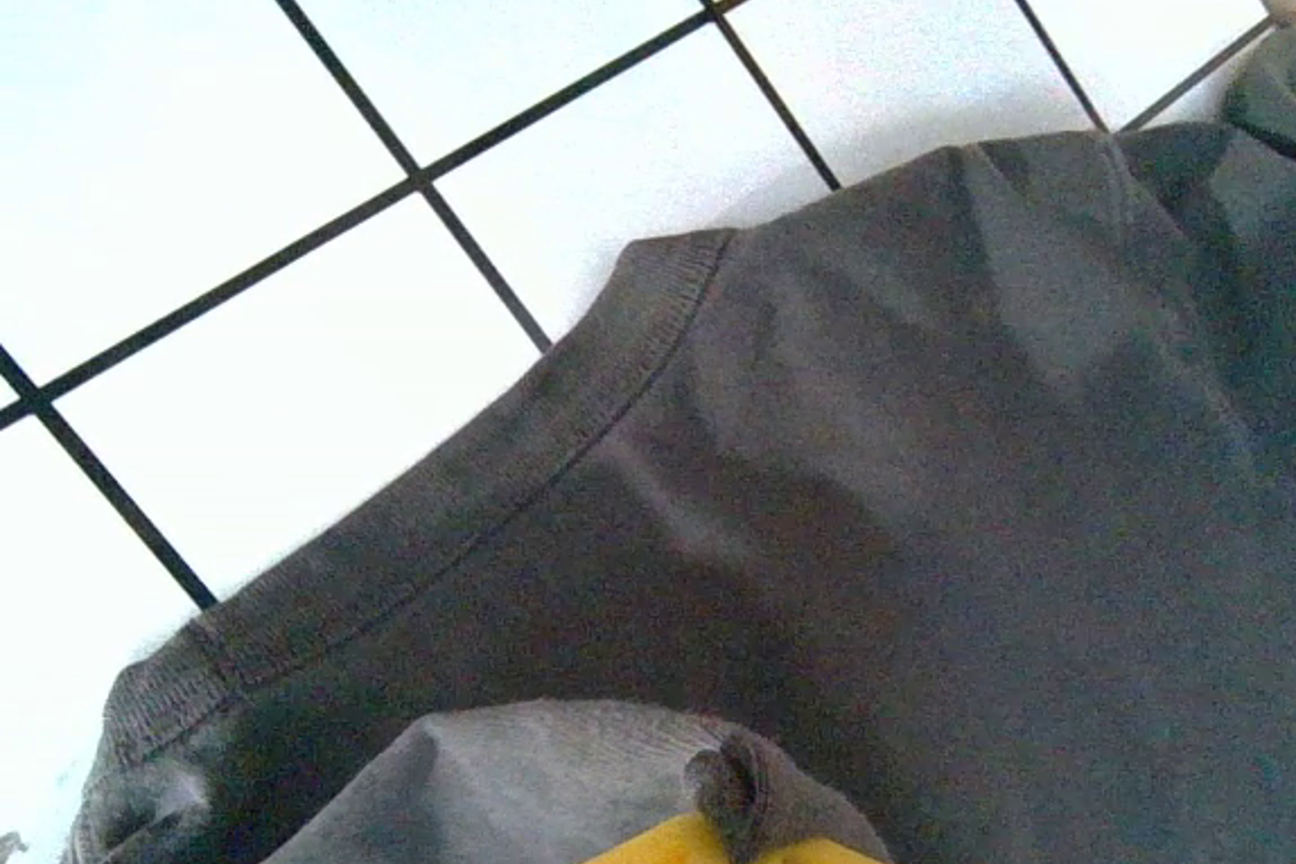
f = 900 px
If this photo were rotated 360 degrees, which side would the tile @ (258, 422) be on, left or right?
Left.
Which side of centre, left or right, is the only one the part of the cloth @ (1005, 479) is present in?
Right.
